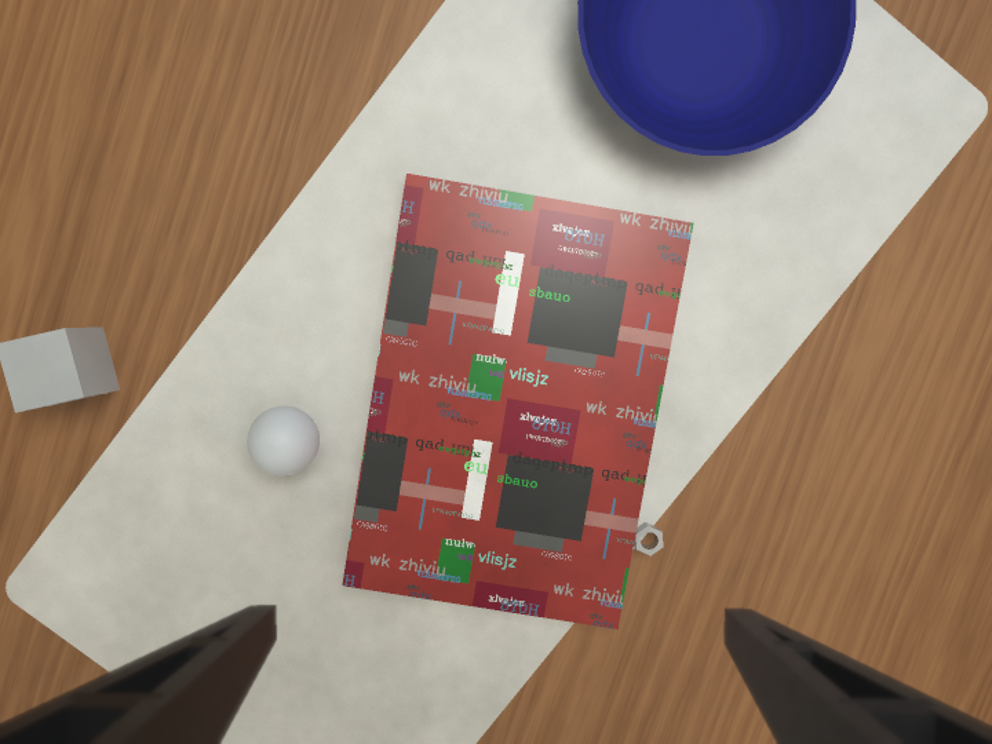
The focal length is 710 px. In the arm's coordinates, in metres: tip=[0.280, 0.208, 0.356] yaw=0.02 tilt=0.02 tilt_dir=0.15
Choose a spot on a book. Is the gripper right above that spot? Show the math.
Book: at (514, 401)
Where the gripper would land: (490, 407)
Offset right in the image ~ 0.014 m
Offset up in the image ~ 0.004 m
Image right, in the arm's axes = (cos(yaw), sin(yaw)) = (cos(0.02), sin(0.02)) = (1.000, 0.020)
Image up, in the arm's axes = (-sin(yaw), cos(yaw)) = (-0.020, 1.000)
Move = offset right * image right + offset up * image up = 0.014 * (1.000, 0.020) + 0.004 * (-0.020, 1.000) = (0.014, 0.004) m
Goal = tip + move = (0.280, 0.208) + (0.014, 0.004) = (0.294, 0.212) m
Length of the move = sqrt(0.014**2 + 0.004**2) = 0.015 m
Lined up (within 0.02 m)? 0.015 < 0.02, so yes
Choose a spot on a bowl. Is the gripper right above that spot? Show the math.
Bowl: at (715, 66)
Where the gripper would land: (490, 407)
Offset right in the image ~ 0.129 m
Offset up in the image ~ 0.195 m
Image right, in the arm's axes = (cos(yaw), sin(yaw)) = (cos(0.02), sin(0.02)) = (1.000, 0.020)
Image up, in the arm's axes = (-sin(yaw), cos(yaw)) = (-0.020, 1.000)
Move = offset right * image right + offset up * image up = 0.129 * (1.000, 0.020) + 0.195 * (-0.020, 1.000) = (0.125, 0.198) m
Goal = tip + move = (0.280, 0.208) + (0.125, 0.198) = (0.405, 0.406) m
Length of the move = sqrt(0.125**2 + 0.198**2) = 0.234 m
Lined up (within 0.02 m)? 0.234 >= 0.02, so no
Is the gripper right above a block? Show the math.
Block: at (58, 367)
Where the gripper would land: (490, 407)
Offset right in the image ~ -0.234 m
Offset up in the image ~ 0.025 m
Image right, in the arm's axes = (cos(yaw), sin(yaw)) = (cos(0.02), sin(0.02)) = (1.000, 0.020)
Image up, in the arm's axes = (-sin(yaw), cos(yaw)) = (-0.020, 1.000)
Move = offset right * image right + offset up * image up = -0.234 * (1.000, 0.020) + 0.025 * (-0.020, 1.000) = (-0.235, 0.020) m
Goal = tip + move = (0.280, 0.208) + (-0.235, 0.020) = (0.045, 0.228) m
Length of the move = sqrt((-0.235)**2 + 0.020**2) = 0.236 m
Lined up (within 0.02 m)? 0.236 >= 0.02, so no
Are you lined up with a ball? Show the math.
Ball: at (283, 440)
Where the gripper would land: (490, 407)
Offset right in the image ~ -0.113 m
Offset up in the image ~ -0.015 m
Image right, in the arm's axes = (cos(yaw), sin(yaw)) = (cos(0.02), sin(0.02)) = (1.000, 0.020)
Image up, in the arm's axes = (-sin(yaw), cos(yaw)) = (-0.020, 1.000)
Move = offset right * image right + offset up * image up = -0.113 * (1.000, 0.020) + (-0.015) * (-0.020, 1.000) = (-0.113, -0.017) m
Goal = tip + move = (0.280, 0.208) + (-0.113, -0.017) = (0.167, 0.191) m
Length of the move = sqrt((-0.113)**2 + (-0.017)**2) = 0.114 m
Lined up (within 0.02 m)? 0.114 >= 0.02, so no
